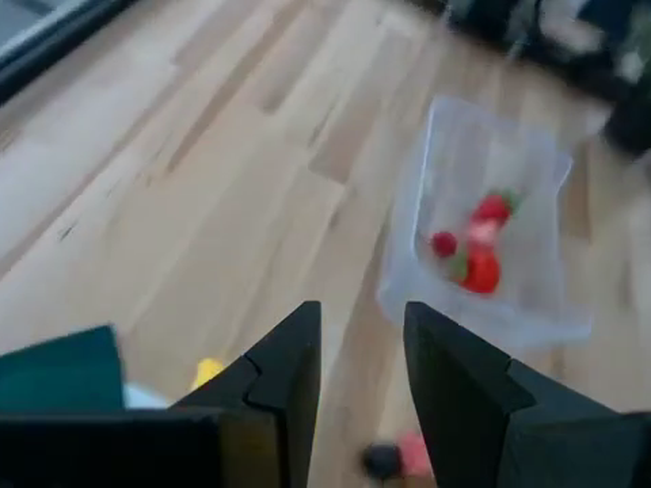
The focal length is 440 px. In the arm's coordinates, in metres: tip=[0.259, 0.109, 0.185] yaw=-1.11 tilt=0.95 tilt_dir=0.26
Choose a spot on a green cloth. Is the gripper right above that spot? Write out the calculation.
Green cloth: at (58, 377)
Spot straight below the gripper: (261, 448)
Gap right in the image ≈ -0.124 m
Gap up in the image ≈ 0.033 m
Image right, in the arm's axes = (cos(yaw), sin(yaw)) = (cos(-1.11), sin(-1.11)) = (0.445, -0.896)
Image up, in the arm's axes = (-sin(yaw), cos(yaw)) = (0.896, 0.445)
Move = gap right × image right + gap up × image up = -0.124 × (0.445, -0.896) + 0.033 × (0.896, 0.445) = (-0.026, 0.126) m
New position = tip + move = (0.259, 0.109) + (-0.026, 0.126) = (0.233, 0.235) m
Length of the move = √((-0.026)² + 0.126²) = 0.129 m
Lined up (within 0.02 m)? 0.129 ≥ 0.02, so no
